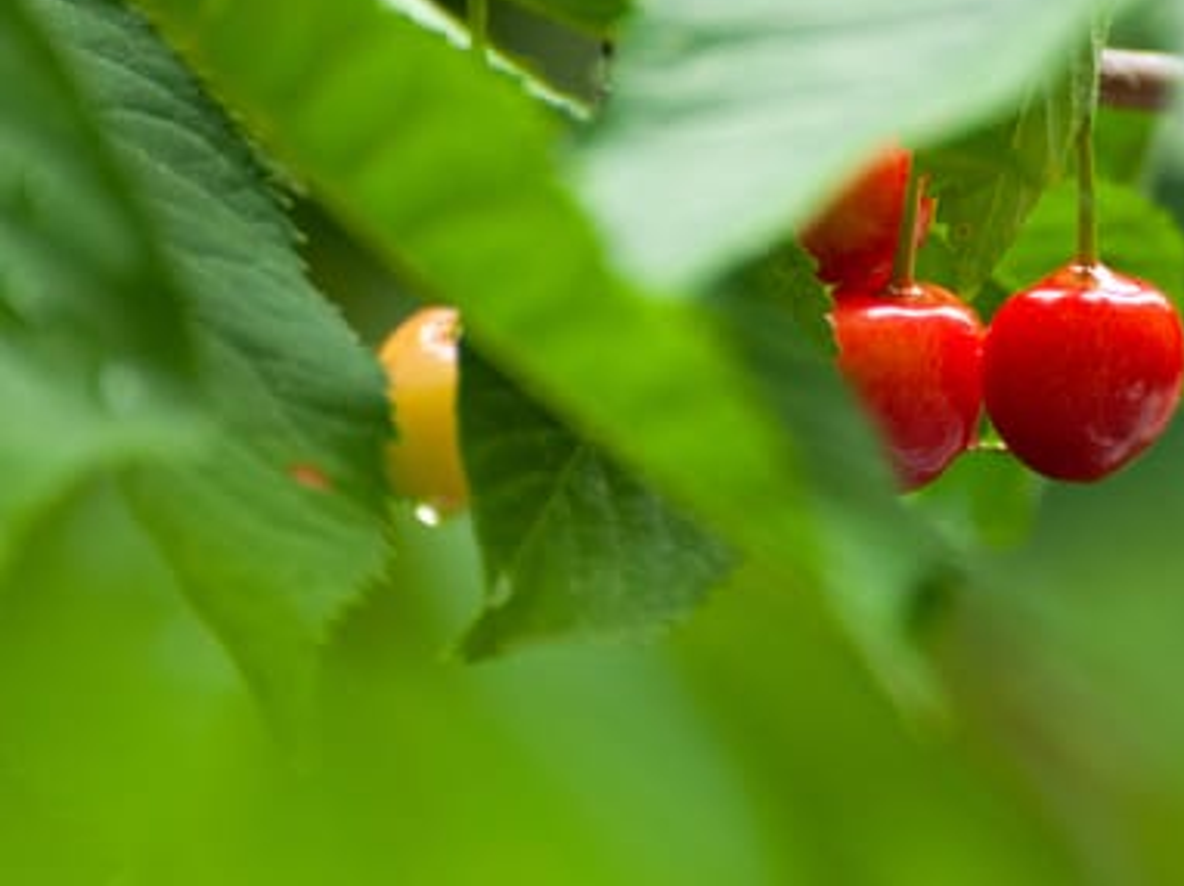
Does a 0.01 m opening suffice to grasp the red cherry at (1083, 370) across its width? (Y/N) Answer: N
What's the straight distance from the cherry stem at (1089, 153) over to the unripe yellow cherry at (426, 410) in metres? Answer: 0.08 m
How much length does the unripe yellow cherry at (426, 410) have in metres? Answer: 0.02 m
I want to know how far the unripe yellow cherry at (426, 410) is from the camera. In metres, please. Answer: 0.55 m
